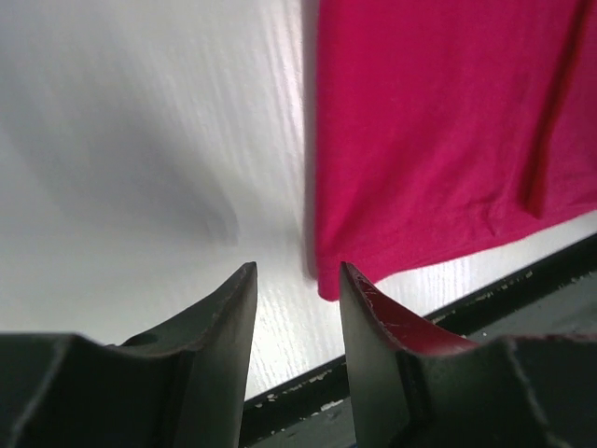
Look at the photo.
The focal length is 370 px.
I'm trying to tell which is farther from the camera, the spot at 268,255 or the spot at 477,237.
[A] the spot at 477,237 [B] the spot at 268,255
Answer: A
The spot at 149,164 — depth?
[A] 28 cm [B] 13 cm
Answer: B
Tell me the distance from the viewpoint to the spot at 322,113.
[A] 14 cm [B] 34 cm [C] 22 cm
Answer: A
